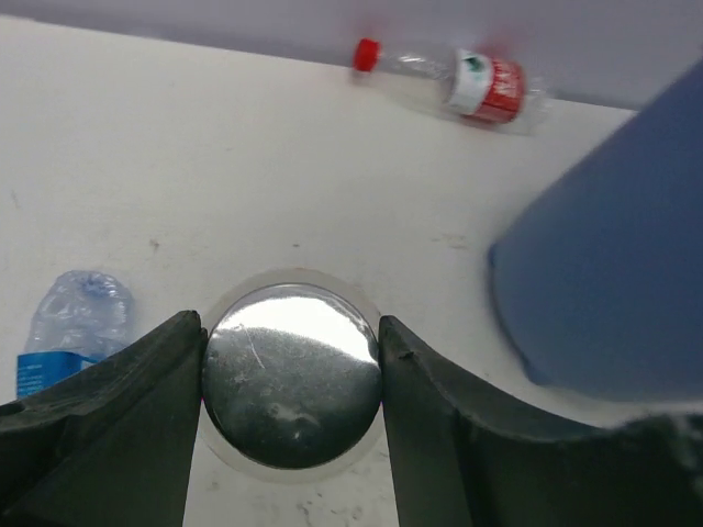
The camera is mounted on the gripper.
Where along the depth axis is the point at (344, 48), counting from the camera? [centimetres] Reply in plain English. I'd estimate 51.5 cm.
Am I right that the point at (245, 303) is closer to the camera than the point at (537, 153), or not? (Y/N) Y
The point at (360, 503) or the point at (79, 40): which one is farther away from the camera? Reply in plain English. The point at (79, 40) is more distant.
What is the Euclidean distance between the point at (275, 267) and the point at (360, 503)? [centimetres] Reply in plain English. I get 20.2 cm.
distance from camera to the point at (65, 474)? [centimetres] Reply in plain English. That's 5.9 cm.
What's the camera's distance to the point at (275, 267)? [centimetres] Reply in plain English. 41.3 cm or so.
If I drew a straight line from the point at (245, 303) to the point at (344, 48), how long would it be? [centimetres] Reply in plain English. 45.1 cm or so.
